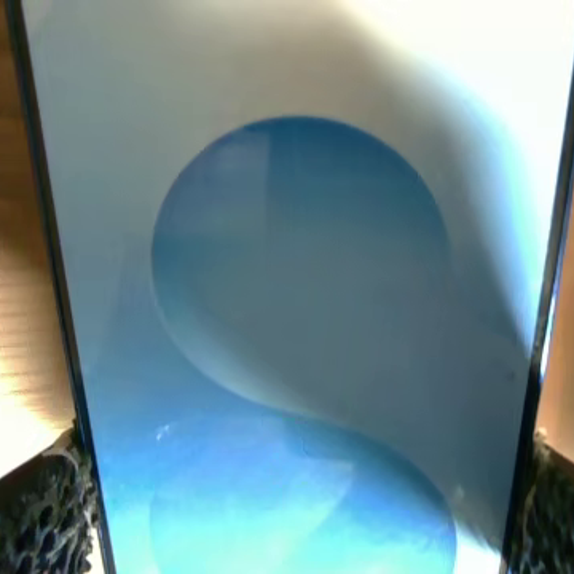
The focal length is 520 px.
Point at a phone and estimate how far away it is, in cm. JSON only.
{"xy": [305, 153], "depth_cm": 7.2}
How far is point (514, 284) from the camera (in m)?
0.078
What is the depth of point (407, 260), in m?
0.077
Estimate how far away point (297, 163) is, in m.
0.073
